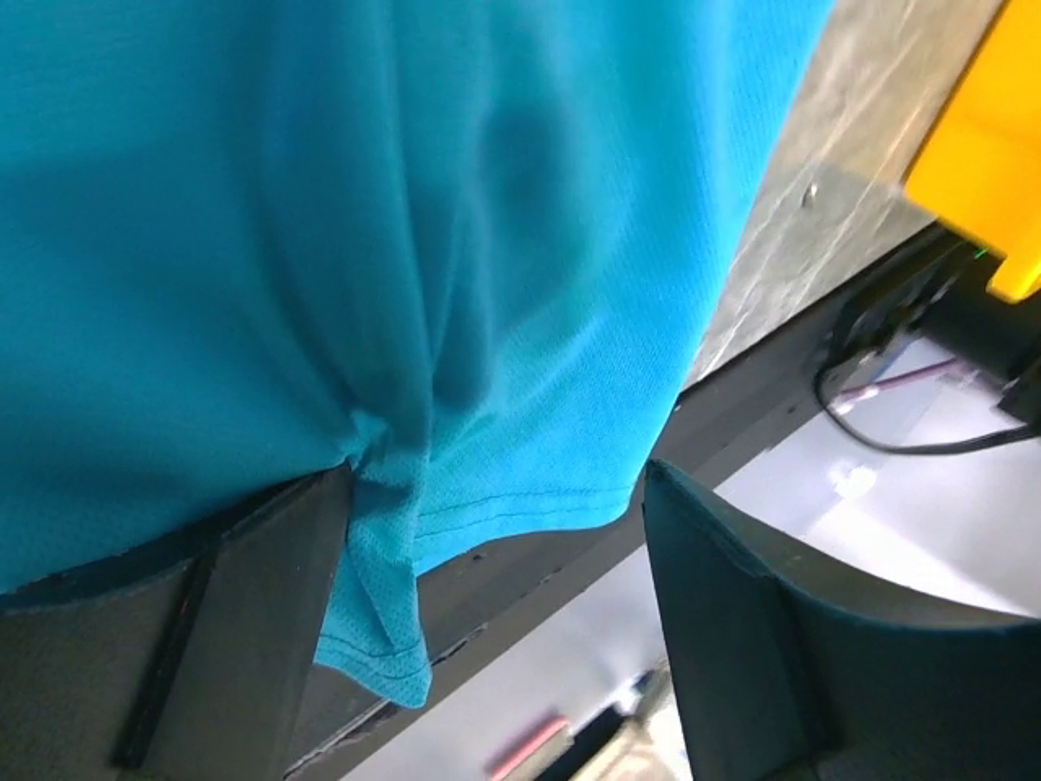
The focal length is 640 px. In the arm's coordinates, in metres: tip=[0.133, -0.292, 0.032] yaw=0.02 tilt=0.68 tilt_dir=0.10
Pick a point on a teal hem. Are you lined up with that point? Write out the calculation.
Teal hem: at (383, 650)
Going straight down, the gripper lands at: (465, 441)
Gap right in the picture ≈ -0.039 m
Gap up in the picture ≈ -0.042 m
Picture right, in the arm's axes = (cos(yaw), sin(yaw)) = (cos(0.02), sin(0.02)) = (1.000, 0.020)
Picture up, in the arm's axes = (-sin(yaw), cos(yaw)) = (-0.020, 1.000)
Move = gap right × picture right + gap up × picture up = -0.039 × (1.000, 0.020) + (-0.042) × (-0.020, 1.000) = (-0.038, -0.043) m
Target = tip + move = (0.133, -0.292) + (-0.038, -0.043) = (0.095, -0.335) m
Length of the move = √((-0.038)² + (-0.043)²) = 0.057 m
Lined up (within 0.02 m)? 0.057 ≥ 0.02, so no
